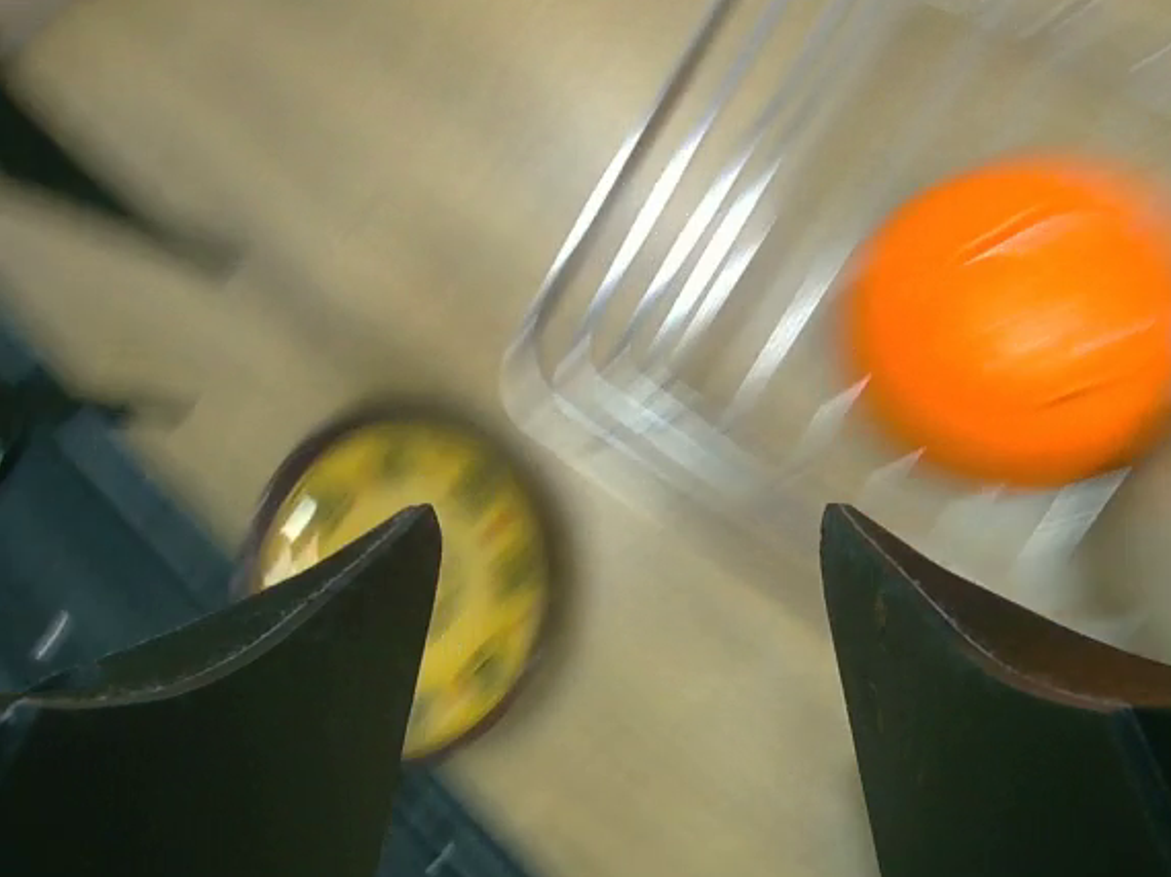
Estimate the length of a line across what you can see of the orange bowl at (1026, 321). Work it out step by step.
Actual span ≈ 10.6 cm
Edge pixels: (1025, 161), (1025, 485)
Apparent span = 485 − 161 = 324 px
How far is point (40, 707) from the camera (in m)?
0.059
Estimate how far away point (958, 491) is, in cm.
31.5
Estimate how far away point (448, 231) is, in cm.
37.5
